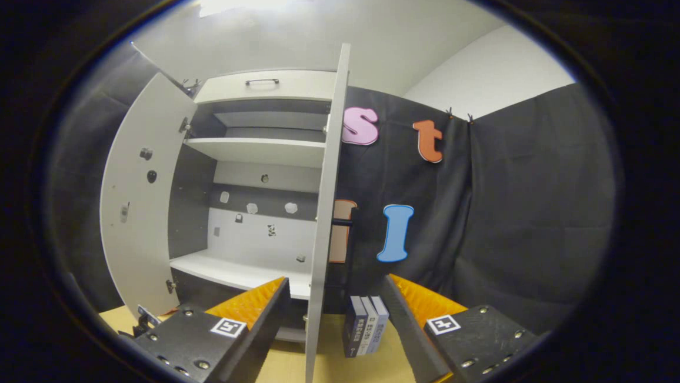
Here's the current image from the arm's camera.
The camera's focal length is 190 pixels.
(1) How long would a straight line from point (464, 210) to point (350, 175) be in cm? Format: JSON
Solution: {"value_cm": 61.8}
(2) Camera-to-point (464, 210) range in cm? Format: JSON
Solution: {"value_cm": 80.3}
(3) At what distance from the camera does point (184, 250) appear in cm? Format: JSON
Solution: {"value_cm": 48.3}
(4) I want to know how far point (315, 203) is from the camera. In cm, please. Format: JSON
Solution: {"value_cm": 75.8}
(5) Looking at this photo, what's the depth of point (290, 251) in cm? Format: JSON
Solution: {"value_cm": 72.4}
